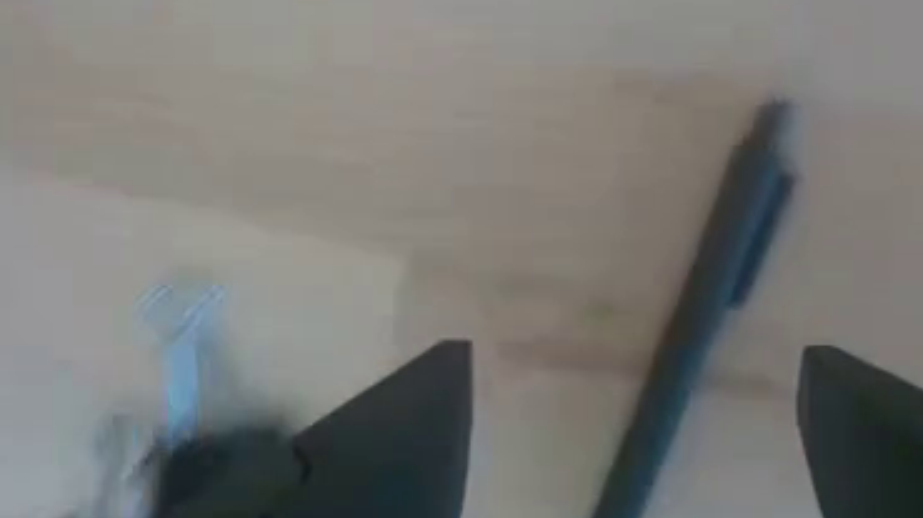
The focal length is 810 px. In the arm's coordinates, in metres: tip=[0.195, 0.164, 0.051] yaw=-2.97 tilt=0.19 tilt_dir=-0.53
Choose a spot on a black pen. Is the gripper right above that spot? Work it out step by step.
Black pen: pixel (679, 374)
Where the gripper would land: (666, 250)
Error right in the picture ~ 0.003 m
Error up in the picture ~ -0.028 m
Picture right, in the arm's axes = (cos(yaw), sin(yaw)) = (cos(-2.97), sin(-2.97)) = (-0.985, -0.171)
Picture up, in the arm's axes = (-sin(yaw), cos(yaw)) = (0.171, -0.985)
Move = error right * picture right + error up * picture up = 0.003 * (-0.985, -0.171) + (-0.028) * (0.171, -0.985) = (-0.008, 0.027) m
Target = tip + move = (0.195, 0.164) + (-0.008, 0.027) = (0.187, 0.191) m
Length of the move = sqrt((-0.008)**2 + 0.027**2) = 0.028 m
Lined up (within 0.02 m)? 0.028 >= 0.02, so no
